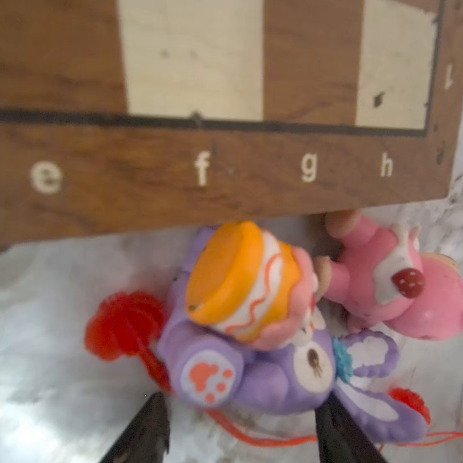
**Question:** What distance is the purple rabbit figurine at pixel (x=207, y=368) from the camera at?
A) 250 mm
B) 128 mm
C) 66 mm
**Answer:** C

